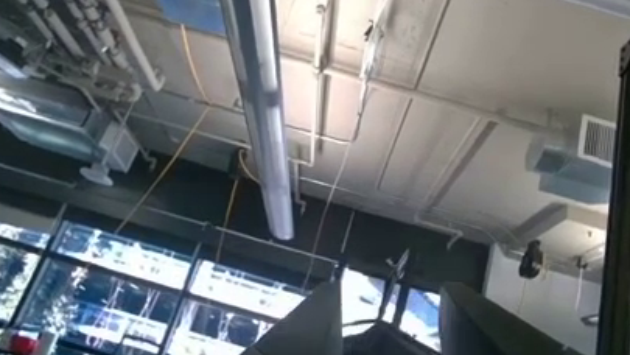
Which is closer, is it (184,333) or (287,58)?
(287,58)

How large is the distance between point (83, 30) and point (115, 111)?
3.311 ft

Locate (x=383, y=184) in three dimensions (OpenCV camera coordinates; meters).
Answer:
(0.512, 0.056, 3.723)

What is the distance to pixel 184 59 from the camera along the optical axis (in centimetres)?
310.1

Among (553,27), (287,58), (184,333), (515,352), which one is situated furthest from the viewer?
(184,333)

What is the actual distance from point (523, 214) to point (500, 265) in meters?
0.613

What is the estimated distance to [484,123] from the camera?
2.818 m

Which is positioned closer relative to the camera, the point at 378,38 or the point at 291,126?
the point at 378,38

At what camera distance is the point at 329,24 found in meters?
2.561

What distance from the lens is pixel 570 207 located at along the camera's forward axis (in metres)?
3.261

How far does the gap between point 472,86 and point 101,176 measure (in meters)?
2.827

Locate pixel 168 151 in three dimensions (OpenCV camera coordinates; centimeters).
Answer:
(-116.3, -19.7, 416.4)

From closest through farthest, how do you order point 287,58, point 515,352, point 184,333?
point 515,352
point 287,58
point 184,333

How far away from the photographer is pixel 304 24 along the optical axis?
8.550 feet

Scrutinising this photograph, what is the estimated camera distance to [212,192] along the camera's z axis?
4157 mm

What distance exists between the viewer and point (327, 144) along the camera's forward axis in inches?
136.33

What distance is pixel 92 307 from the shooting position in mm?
3775

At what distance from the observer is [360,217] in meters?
4.106

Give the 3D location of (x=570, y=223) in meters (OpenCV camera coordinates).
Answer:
(1.743, 0.311, 3.296)

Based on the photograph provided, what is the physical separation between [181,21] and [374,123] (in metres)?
1.232

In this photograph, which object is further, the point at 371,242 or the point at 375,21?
the point at 371,242

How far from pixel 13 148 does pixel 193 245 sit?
65.10 inches

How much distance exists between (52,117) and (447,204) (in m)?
2.791
